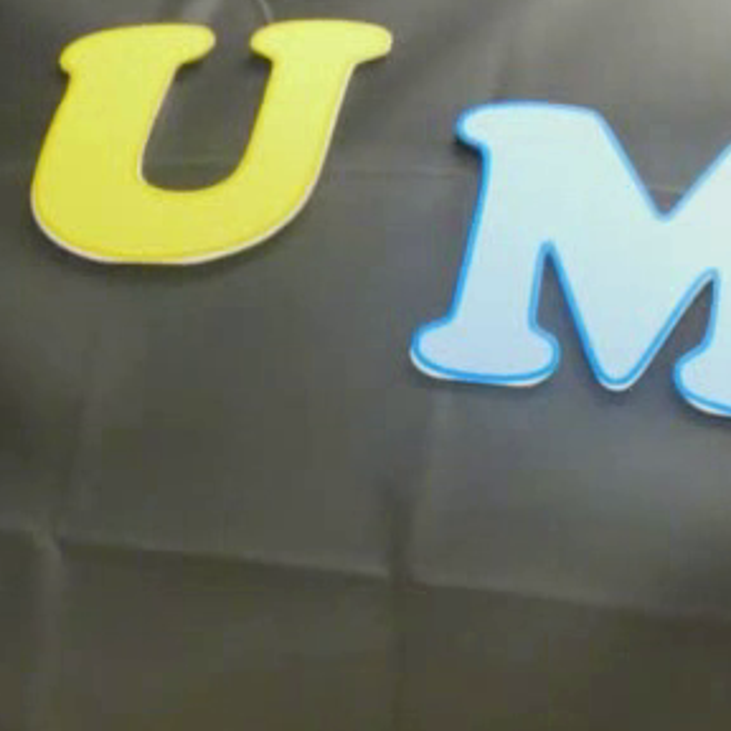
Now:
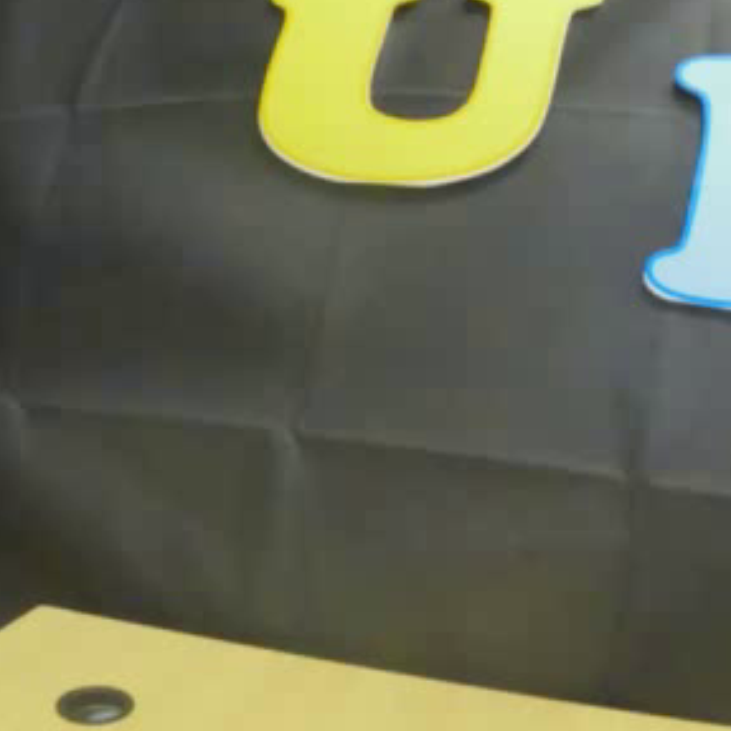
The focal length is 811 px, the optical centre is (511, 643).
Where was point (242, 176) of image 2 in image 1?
[13, 257]
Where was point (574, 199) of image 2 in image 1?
[345, 269]
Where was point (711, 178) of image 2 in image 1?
[487, 239]
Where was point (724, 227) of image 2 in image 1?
[498, 292]
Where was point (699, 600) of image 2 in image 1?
[479, 696]
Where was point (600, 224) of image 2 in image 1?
[370, 296]
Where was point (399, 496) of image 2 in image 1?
[161, 597]
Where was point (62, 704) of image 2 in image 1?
out of view
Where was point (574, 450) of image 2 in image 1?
[338, 543]
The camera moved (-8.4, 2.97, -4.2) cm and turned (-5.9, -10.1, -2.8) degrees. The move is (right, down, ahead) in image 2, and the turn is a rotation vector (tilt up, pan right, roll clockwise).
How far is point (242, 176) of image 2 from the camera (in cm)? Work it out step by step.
Match in image 1: (13, 257)
Lens distortion: too large to triangulate
Estimated depth ≈ 67.8 cm
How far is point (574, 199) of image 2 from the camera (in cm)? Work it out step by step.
Match in image 1: (345, 269)
Lens distortion: too large to triangulate
Estimated depth ≈ 68.9 cm
